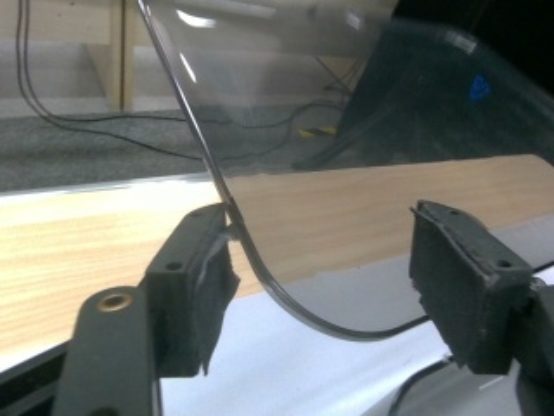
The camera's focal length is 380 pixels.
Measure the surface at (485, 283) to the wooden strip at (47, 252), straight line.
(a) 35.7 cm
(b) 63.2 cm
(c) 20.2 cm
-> c
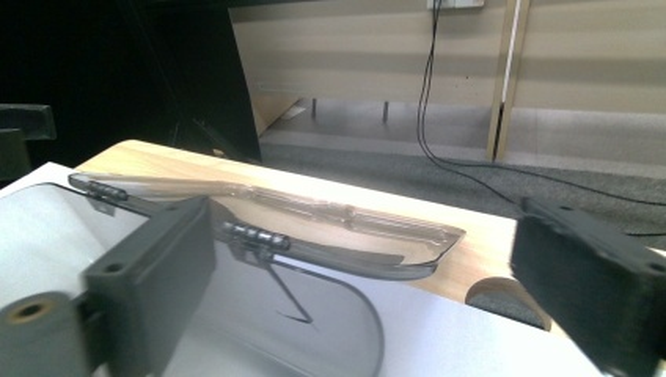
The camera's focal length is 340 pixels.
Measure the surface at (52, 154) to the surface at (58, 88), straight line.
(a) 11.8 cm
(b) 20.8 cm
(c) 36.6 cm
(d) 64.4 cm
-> b
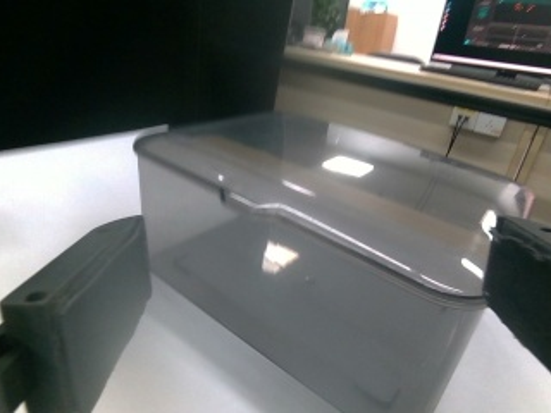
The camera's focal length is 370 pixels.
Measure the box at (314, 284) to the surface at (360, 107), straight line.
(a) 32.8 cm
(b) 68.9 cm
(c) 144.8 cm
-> c
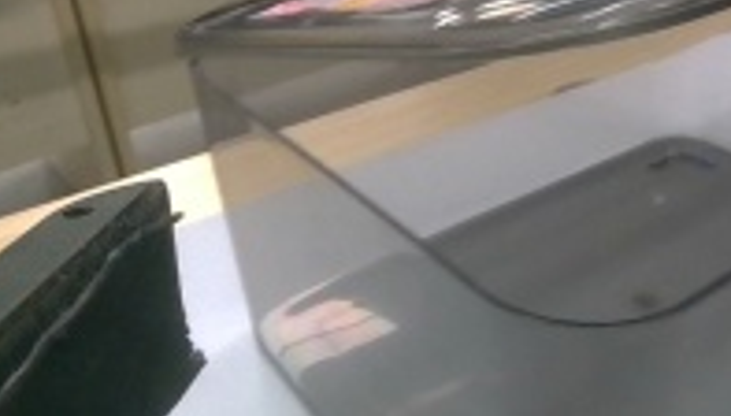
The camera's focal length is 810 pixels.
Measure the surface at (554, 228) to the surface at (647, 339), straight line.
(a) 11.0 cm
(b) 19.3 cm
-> b
